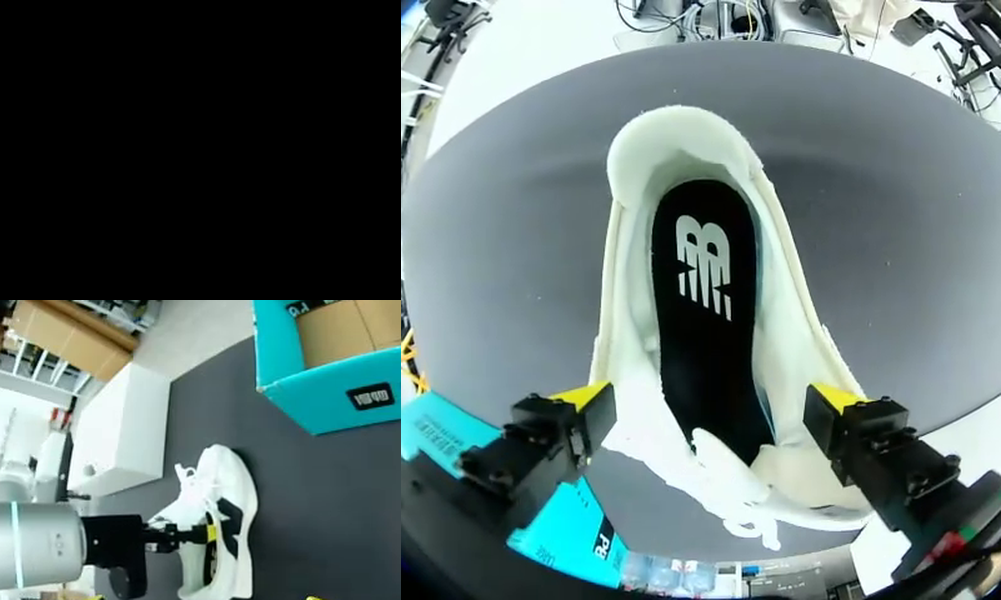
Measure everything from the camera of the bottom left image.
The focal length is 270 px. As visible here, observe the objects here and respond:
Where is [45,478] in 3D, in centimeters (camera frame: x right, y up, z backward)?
(-112.5, -16.5, -176.5)

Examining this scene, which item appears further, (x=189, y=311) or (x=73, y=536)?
(x=189, y=311)

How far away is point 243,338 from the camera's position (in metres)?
1.889

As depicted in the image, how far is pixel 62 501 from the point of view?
1.600 metres

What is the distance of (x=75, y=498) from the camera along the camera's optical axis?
5.986 feet

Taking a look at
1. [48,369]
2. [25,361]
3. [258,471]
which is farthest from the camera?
[48,369]

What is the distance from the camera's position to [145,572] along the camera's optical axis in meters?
0.313

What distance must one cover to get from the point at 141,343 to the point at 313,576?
3.489 metres

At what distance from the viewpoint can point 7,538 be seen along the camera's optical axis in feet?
0.687

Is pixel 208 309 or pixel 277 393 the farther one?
pixel 208 309

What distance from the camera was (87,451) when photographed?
2.897 feet

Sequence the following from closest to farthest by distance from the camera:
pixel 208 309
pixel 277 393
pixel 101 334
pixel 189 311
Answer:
pixel 277 393, pixel 208 309, pixel 189 311, pixel 101 334

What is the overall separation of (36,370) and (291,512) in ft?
16.877

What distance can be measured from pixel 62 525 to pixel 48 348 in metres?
3.842

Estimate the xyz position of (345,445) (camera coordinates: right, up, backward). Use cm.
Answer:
(21.9, 1.5, -37.9)

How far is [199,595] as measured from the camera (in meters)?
0.377

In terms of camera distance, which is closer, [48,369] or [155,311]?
[155,311]

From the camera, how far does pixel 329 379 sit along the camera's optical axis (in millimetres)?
283

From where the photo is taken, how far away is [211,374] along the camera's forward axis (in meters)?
0.680

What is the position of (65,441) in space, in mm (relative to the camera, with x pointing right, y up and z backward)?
(-923, 91, -1726)

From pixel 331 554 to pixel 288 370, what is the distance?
28.2 centimetres

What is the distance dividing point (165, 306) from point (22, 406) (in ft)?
10.853

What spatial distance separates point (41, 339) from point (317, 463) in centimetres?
383.0
